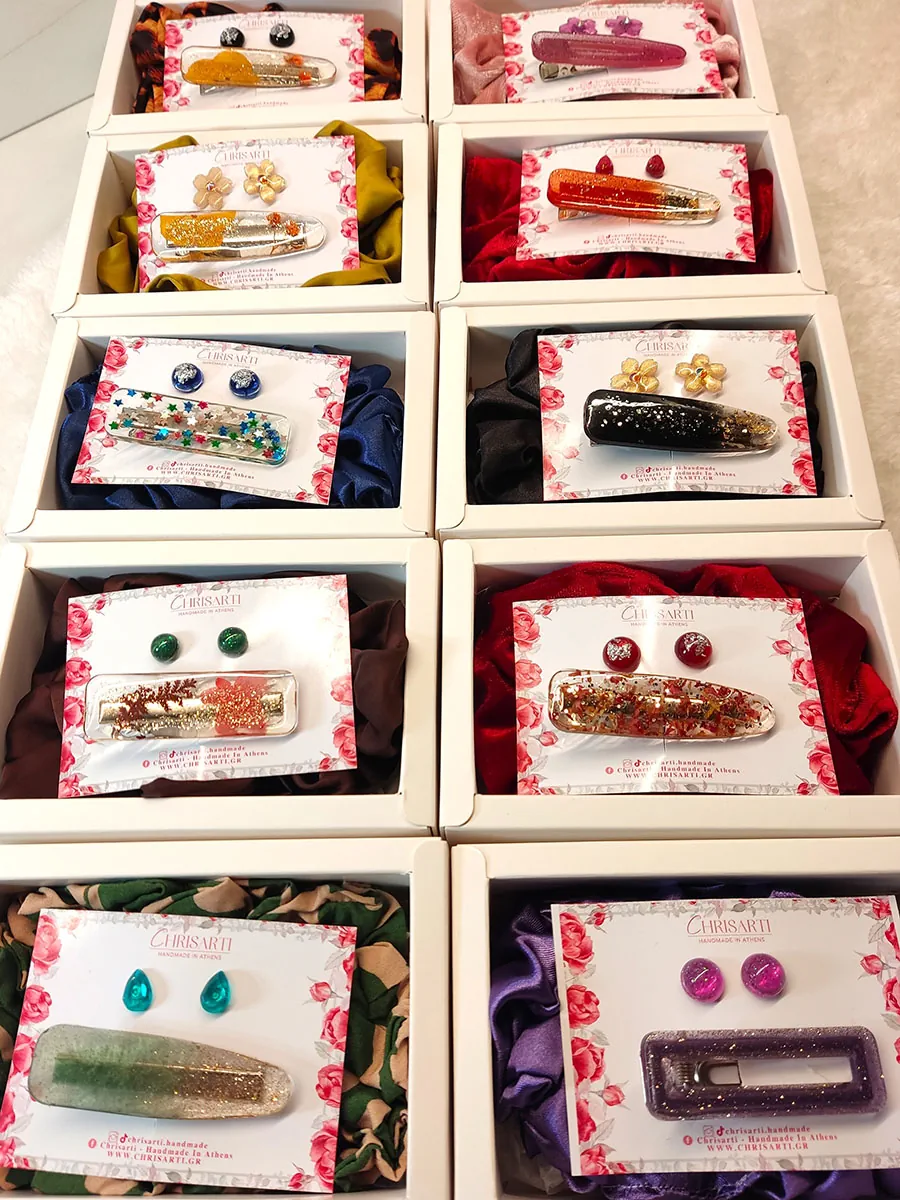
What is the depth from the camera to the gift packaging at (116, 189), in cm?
37.4
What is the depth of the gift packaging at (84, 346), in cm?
33.6
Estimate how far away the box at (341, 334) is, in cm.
33.6
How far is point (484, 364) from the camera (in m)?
0.308
